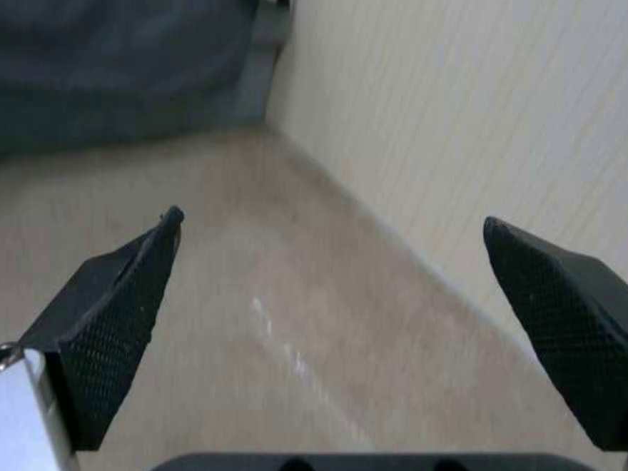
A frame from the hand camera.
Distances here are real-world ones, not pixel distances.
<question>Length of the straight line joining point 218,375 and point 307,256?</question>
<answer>0.257 m.</answer>
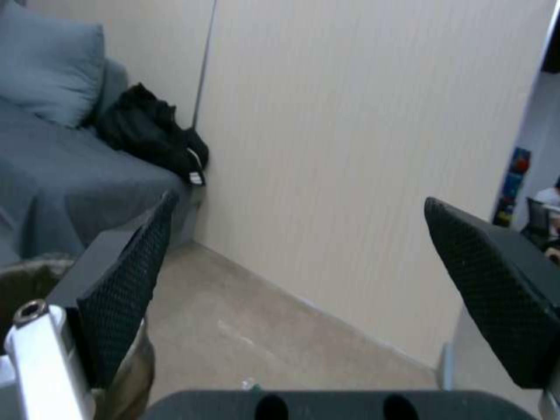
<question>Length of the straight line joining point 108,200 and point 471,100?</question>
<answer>1.294 m.</answer>
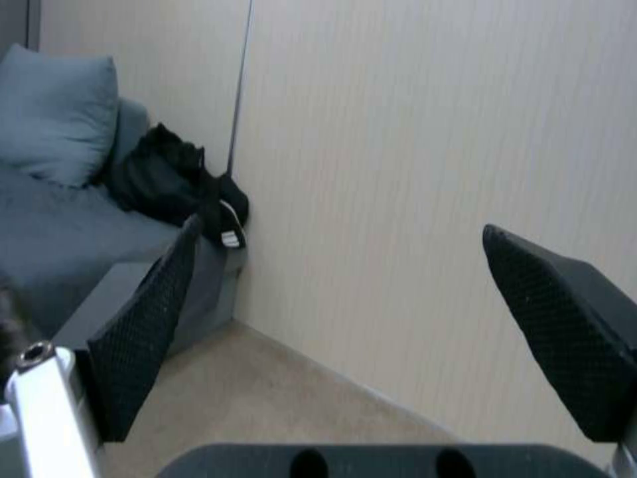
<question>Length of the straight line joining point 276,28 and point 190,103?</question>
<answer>0.423 m.</answer>
